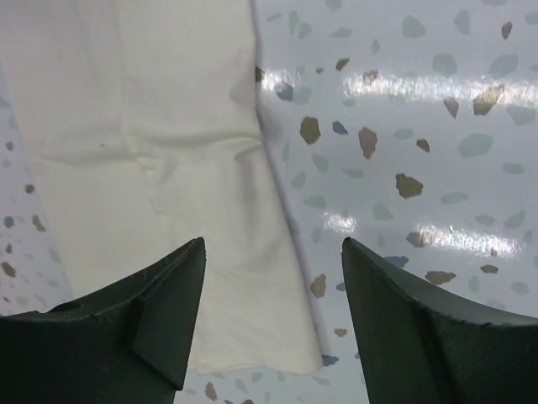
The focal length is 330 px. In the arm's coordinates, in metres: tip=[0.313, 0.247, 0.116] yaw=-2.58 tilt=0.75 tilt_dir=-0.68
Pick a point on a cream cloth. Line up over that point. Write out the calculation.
Cream cloth: at (131, 92)
Going straight down, the gripper lands at: (315, 208)
Gap right in the picture ≈ -0.151 m
Gap up in the picture ≈ 0.090 m
Picture right, in the arm's axes = (cos(yaw), sin(yaw)) = (cos(-2.58), sin(-2.58)) = (-0.846, -0.533)
Picture up, in the arm's axes = (-sin(yaw), cos(yaw)) = (0.533, -0.846)
Move = gap right * picture right + gap up * picture up = -0.151 * (-0.846, -0.533) + 0.090 * (0.533, -0.846) = (0.176, 0.004) m
Goal = tip + move = (0.313, 0.247) + (0.176, 0.004) = (0.489, 0.251) m
Distance to move = sqrt(0.176^2 + 0.004^2) = 0.176 m
Already lined up (within 0.02 m)? 0.176 >= 0.02, so no
